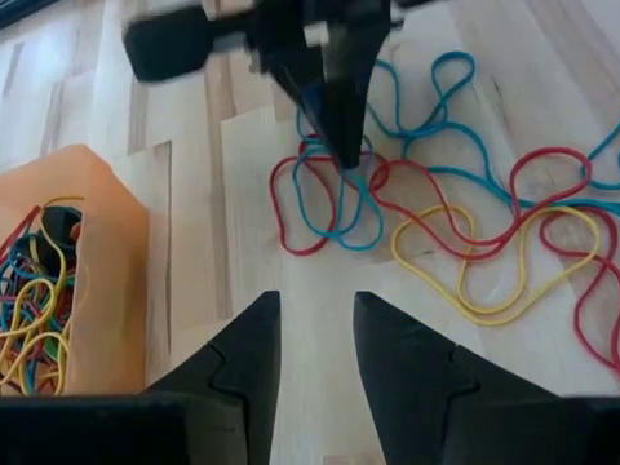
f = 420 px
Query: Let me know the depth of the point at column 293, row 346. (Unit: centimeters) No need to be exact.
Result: 23
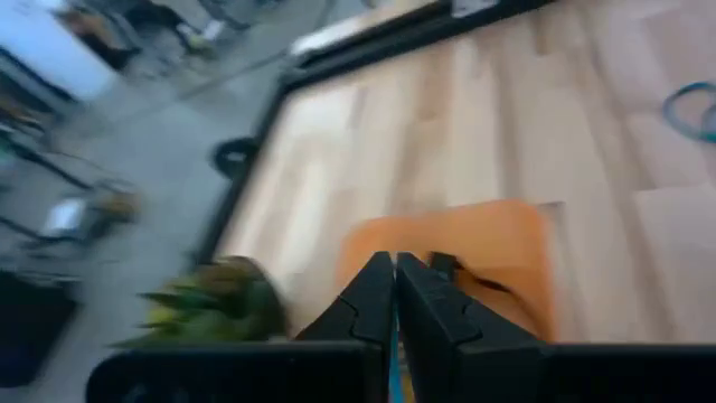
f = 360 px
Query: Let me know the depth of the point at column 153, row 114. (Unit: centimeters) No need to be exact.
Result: 344
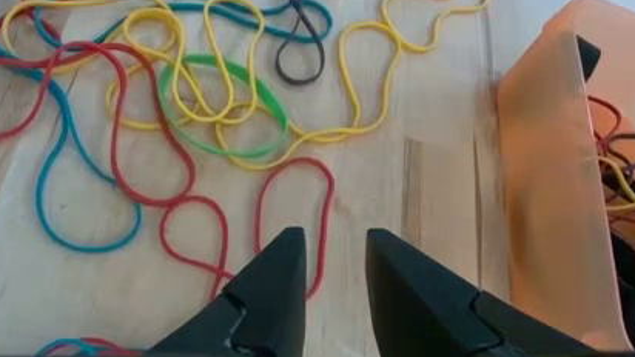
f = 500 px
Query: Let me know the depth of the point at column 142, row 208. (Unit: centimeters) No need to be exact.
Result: 21
